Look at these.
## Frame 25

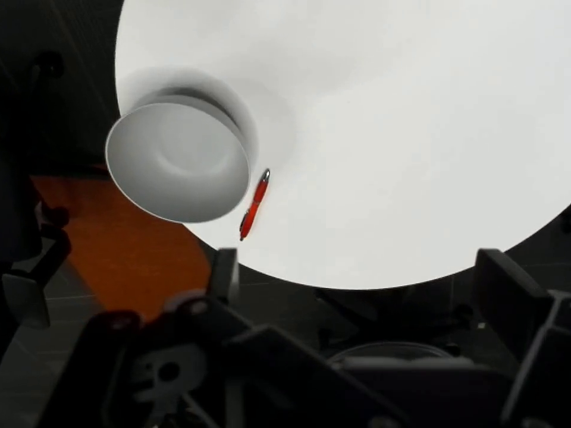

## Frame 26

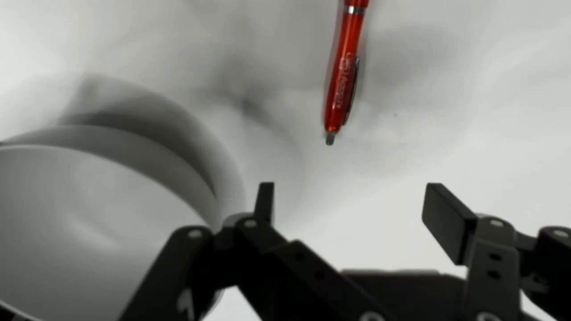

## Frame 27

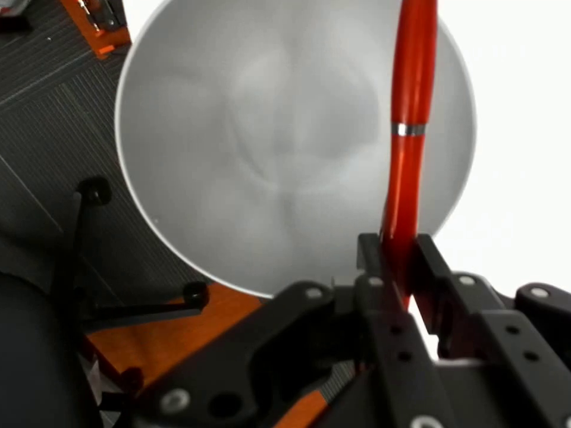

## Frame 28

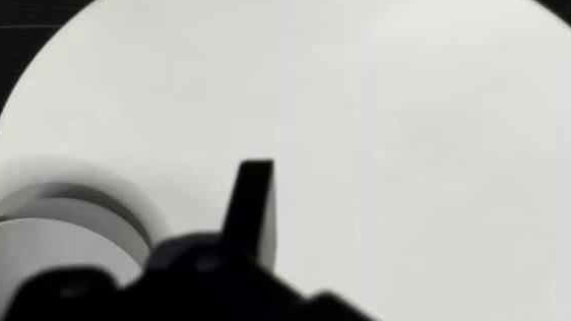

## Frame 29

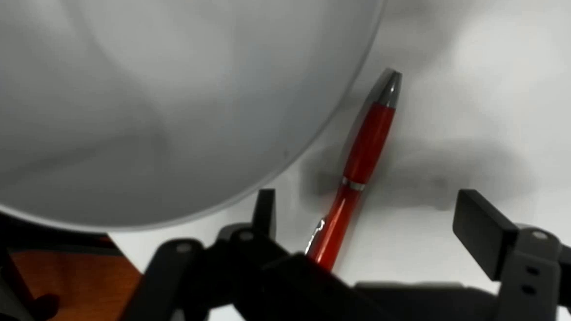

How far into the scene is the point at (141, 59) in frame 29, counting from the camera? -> Looks like 0.160 meters.
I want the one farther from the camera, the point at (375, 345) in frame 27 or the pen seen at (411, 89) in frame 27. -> It would be the pen seen at (411, 89) in frame 27.
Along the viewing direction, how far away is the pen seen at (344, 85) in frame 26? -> Approximately 0.197 meters.
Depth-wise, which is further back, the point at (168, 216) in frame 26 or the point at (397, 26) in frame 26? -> The more distant is the point at (168, 216) in frame 26.
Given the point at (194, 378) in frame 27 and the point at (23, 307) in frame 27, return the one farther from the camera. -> I think the point at (23, 307) in frame 27.
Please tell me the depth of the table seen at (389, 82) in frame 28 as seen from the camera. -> It's roughly 0.581 meters from the lens.
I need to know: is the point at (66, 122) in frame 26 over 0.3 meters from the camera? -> no
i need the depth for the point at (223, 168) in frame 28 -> 0.638 meters.
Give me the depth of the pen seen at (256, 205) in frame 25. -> Somewhere near 0.627 meters.
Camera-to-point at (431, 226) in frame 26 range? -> Estimated at 0.155 meters.
